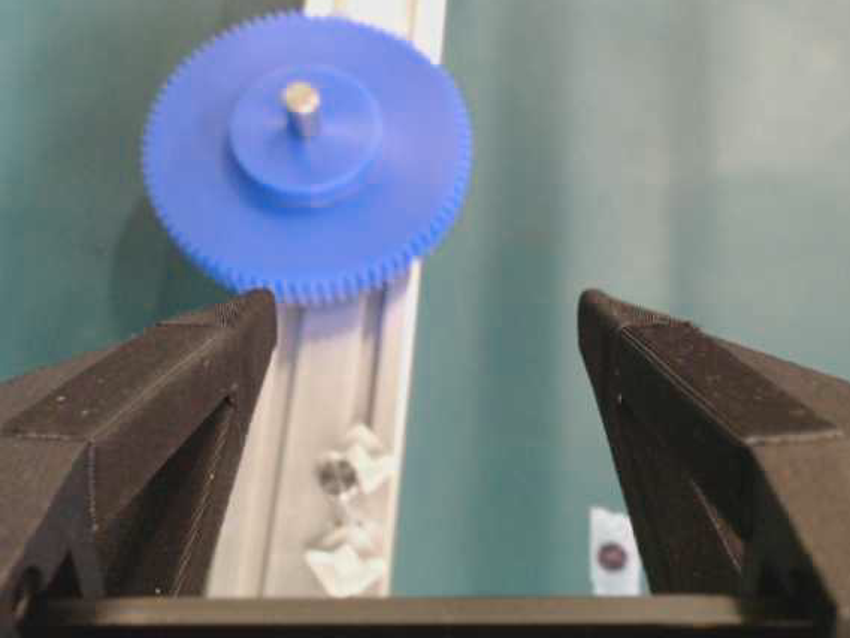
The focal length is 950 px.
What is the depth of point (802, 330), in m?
0.384
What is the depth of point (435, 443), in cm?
36.1
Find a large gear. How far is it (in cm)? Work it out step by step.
Position in the image: (317, 218)
Endpoints: (149, 120), (464, 197)
Apparent span = sqrt((464 - 149)**2 + (197 - 120)**2) = 324 px
Physical span ~ 12.4 cm
Distance = focal length * physical span / apparent span = 950 * 12.4 / 324 = 36.4 cm
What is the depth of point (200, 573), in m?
0.131
